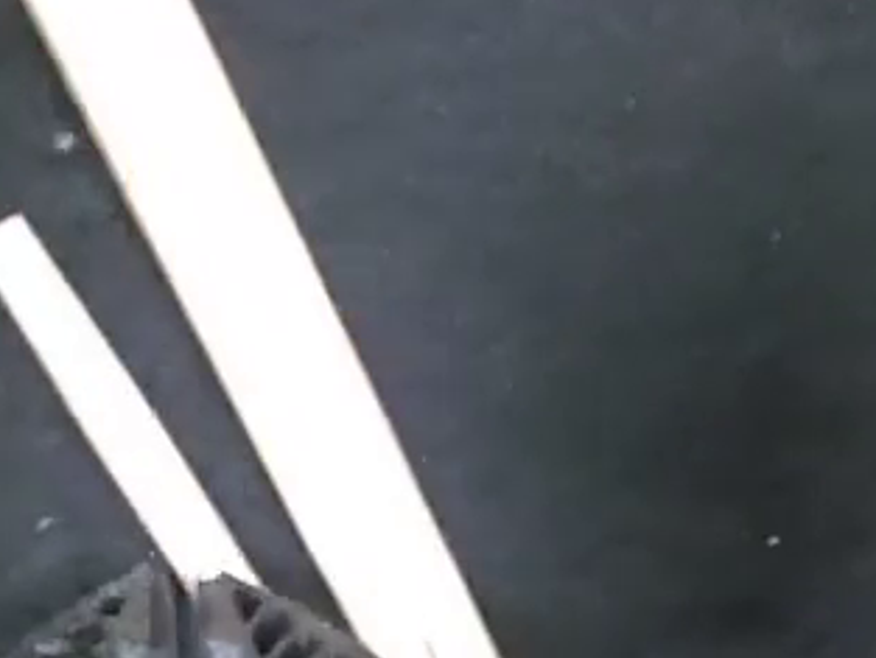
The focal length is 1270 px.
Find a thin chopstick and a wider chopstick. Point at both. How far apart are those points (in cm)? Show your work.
Thin chopstick: pixel (96, 390), depth ≈ 13.1 cm
Wider chopstick: pixel (208, 242), depth ≈ 12.4 cm
Difference in the image plane ≈ 1.9 cm
Depth difference = 13.1 - 12.4 = 0.7 cm
Total distance = √(difference in the image plane² + depth difference²) = √(1.9² + 0.7²) = 2.0 cm
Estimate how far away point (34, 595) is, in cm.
14.1
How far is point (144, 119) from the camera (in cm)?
11.9
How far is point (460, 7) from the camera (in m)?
0.12
